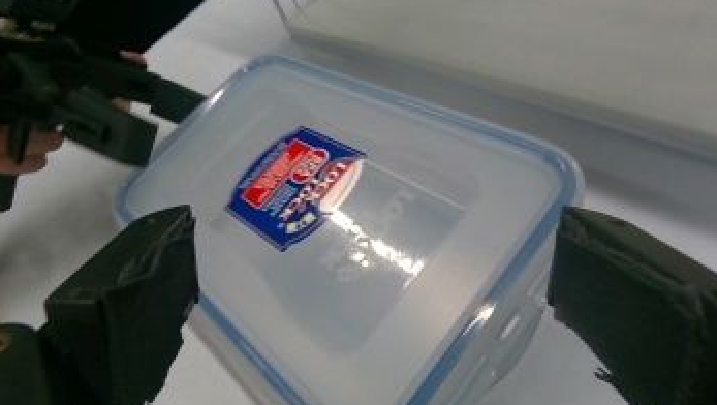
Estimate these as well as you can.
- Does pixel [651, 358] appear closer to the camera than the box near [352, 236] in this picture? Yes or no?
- Yes
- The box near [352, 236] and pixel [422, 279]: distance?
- Approx. 1.2 in
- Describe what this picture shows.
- A clear lidded container with a blue rim and a Lock & Lock sticker sits on a white surface, with dark gripper jaws at the edges and another gripper-like device held by a hand at the upper left.
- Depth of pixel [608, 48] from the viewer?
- Approx. 9.7 in
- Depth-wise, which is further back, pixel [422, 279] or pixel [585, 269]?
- Pixel [422, 279]
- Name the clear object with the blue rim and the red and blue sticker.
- A lidded storage container
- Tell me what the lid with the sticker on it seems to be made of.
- It seems to be made of translucent plastic.
